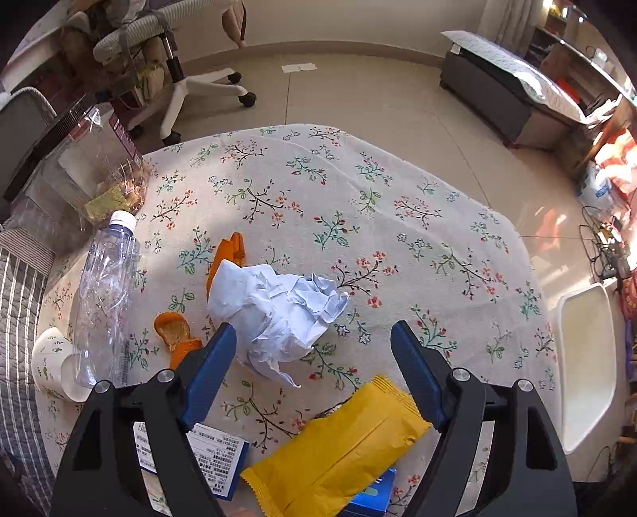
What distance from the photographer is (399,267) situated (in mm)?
202

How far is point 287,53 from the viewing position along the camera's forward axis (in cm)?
107.3

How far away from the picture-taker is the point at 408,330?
0.327 feet

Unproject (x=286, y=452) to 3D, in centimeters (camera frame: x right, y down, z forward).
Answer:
(-1.8, 12.3, 12.4)

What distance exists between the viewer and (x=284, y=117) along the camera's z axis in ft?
2.385

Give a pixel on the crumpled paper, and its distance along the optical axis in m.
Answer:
(275,310), 0.131 m

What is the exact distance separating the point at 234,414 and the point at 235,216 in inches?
7.04

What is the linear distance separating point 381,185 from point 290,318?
0.634 ft

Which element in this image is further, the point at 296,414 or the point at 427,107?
the point at 427,107

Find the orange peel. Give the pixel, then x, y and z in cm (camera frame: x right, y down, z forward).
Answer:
(175, 334), at (-11.2, 5.8, 17.1)

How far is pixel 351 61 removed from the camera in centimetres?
99.3

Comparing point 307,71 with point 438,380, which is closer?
point 438,380

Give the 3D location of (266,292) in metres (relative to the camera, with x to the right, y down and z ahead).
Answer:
(-0.027, 0.016, 0.138)

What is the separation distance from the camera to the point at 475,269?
19.6 centimetres

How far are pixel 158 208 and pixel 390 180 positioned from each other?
0.897ft

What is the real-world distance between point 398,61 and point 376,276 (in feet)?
5.170

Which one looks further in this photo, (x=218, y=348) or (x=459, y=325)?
(x=459, y=325)

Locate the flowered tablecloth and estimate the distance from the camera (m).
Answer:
(398,199), 0.254 m

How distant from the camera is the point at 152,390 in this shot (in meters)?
0.061

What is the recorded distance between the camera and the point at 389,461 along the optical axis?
103 millimetres
